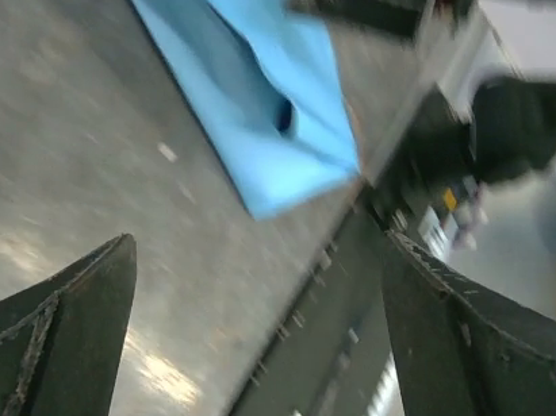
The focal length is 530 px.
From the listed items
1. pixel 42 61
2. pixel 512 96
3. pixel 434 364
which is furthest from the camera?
pixel 512 96

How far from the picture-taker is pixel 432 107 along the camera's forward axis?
1.922ft

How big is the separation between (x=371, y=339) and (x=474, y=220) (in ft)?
0.704

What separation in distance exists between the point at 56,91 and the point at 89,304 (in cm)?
25.6

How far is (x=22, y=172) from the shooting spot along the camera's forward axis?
30.7cm

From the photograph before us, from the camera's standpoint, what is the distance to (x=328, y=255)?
17.89 inches

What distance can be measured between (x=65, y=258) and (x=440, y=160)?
1.156 feet

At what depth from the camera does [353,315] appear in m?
0.459

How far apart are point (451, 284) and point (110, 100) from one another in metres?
0.299

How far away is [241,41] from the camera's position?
0.359 metres

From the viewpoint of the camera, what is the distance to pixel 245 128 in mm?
371

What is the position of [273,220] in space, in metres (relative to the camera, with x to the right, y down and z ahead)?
(-0.003, 0.010, 0.423)

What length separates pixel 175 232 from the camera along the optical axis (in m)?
0.365

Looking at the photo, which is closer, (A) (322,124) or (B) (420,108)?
(A) (322,124)

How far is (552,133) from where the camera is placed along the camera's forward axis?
16.85 inches

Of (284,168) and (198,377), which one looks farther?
(284,168)

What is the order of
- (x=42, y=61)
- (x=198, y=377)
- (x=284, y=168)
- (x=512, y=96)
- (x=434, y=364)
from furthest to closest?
1. (x=512, y=96)
2. (x=284, y=168)
3. (x=198, y=377)
4. (x=42, y=61)
5. (x=434, y=364)

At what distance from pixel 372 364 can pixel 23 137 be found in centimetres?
32.9

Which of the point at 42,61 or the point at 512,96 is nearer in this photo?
the point at 42,61

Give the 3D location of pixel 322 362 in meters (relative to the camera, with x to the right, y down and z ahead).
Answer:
(0.035, 0.122, 0.429)

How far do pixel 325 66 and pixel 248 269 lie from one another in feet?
0.536

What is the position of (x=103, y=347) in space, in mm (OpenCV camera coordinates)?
(-40, 32, 122)

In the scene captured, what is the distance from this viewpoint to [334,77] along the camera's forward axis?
40.7 centimetres
